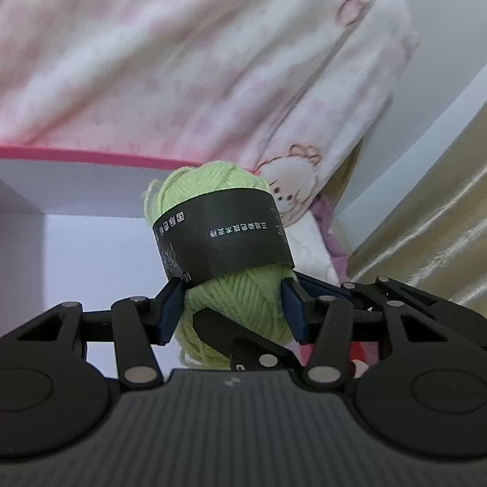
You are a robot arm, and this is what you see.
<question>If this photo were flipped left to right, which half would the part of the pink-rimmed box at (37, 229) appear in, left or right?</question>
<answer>right</answer>
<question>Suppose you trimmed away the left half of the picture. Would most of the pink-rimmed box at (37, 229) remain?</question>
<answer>no</answer>
